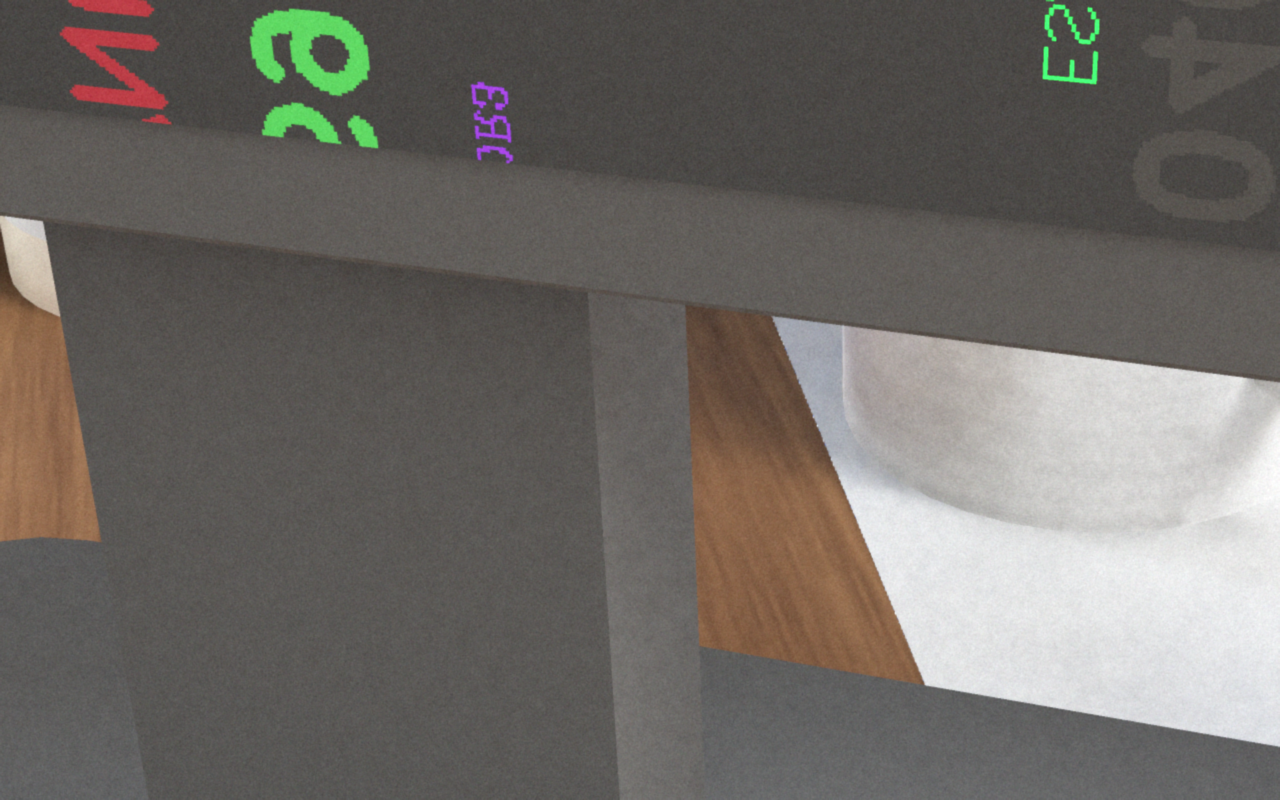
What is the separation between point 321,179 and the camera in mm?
218

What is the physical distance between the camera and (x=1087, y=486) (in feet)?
1.235

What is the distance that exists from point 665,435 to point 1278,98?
3.33 inches

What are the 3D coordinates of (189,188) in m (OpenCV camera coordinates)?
(-0.039, -0.018, 0.223)

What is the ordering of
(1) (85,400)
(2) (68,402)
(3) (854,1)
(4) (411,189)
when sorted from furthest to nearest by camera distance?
1. (2) (68,402)
2. (1) (85,400)
3. (4) (411,189)
4. (3) (854,1)

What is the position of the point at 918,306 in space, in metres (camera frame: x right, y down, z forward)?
(0.022, -0.007, 0.204)

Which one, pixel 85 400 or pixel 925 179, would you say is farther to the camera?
pixel 85 400

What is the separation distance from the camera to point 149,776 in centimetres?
27.7

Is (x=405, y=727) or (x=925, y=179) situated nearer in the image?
(x=925, y=179)

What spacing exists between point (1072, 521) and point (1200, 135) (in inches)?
7.73

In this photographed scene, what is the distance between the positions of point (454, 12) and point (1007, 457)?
190 mm

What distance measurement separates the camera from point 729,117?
201mm

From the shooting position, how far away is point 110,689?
341mm

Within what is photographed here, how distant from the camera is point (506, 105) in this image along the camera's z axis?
20.7cm

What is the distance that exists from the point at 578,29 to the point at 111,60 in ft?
0.142

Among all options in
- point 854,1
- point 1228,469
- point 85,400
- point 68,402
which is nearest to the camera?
point 854,1

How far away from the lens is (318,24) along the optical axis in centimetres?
21.0

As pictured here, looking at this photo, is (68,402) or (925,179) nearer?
(925,179)

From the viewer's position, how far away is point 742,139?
0.202m

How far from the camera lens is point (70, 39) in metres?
0.219

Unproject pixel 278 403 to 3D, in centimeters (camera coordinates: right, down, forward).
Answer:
(-3.4, 0.0, 24.5)

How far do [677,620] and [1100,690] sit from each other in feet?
0.334

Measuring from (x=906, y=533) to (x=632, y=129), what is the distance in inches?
7.35
